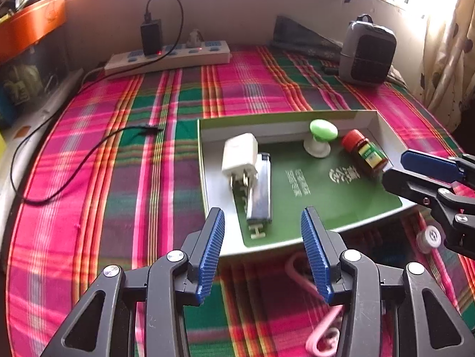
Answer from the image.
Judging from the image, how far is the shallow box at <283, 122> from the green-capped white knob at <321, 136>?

Around 4.9 centimeters.

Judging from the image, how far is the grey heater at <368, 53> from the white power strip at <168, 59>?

Around 38.3 centimeters.

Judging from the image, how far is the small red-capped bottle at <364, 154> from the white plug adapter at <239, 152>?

Around 14.0 centimeters.

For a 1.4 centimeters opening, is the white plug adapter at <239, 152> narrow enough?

no

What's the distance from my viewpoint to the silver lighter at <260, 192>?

20.4 centimeters.

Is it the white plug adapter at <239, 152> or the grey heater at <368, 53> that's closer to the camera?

The white plug adapter is nearer the lens.

